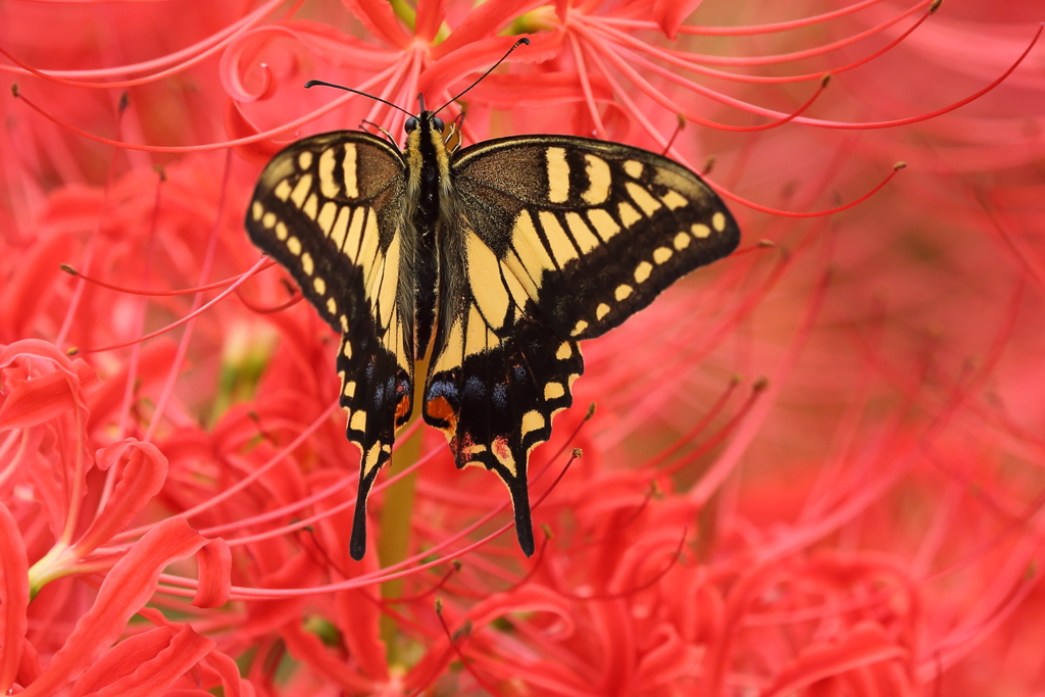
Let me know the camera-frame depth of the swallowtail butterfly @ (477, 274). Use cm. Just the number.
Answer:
20.8
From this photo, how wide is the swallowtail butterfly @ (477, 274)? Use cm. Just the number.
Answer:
6.8
